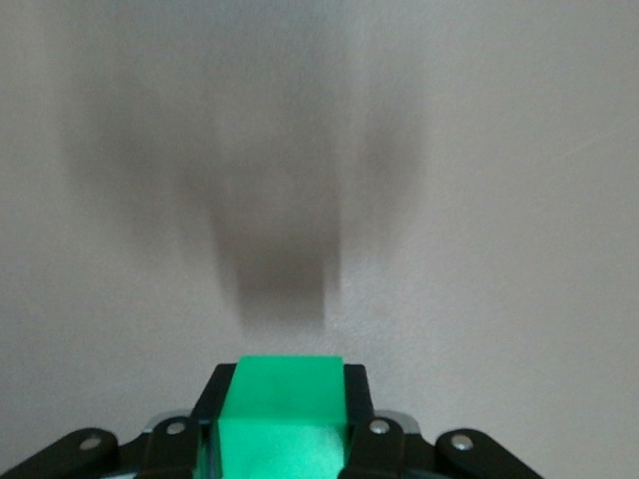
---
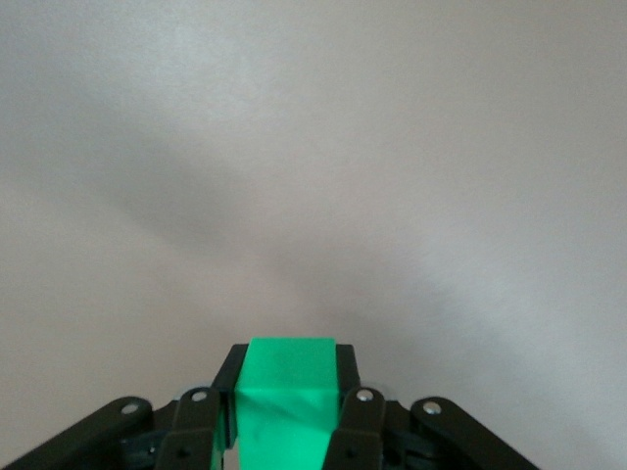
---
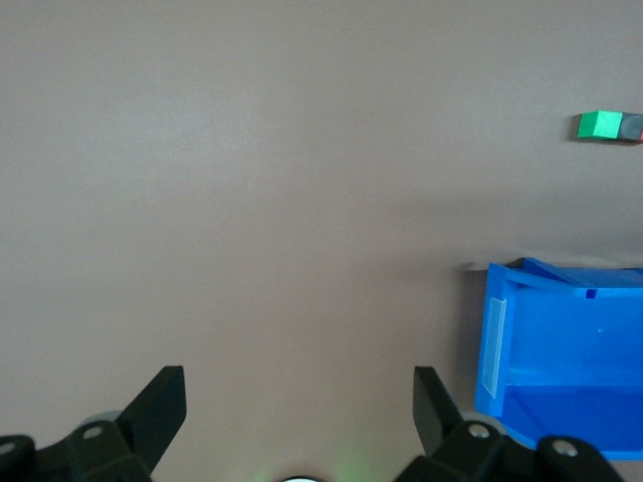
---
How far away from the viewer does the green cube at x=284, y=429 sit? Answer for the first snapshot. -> around 117 millimetres
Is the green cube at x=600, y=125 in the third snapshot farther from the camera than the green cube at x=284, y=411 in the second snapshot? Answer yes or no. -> yes
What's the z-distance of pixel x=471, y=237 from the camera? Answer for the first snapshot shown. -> around 193 millimetres
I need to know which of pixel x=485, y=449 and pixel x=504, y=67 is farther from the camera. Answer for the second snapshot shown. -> pixel x=504, y=67
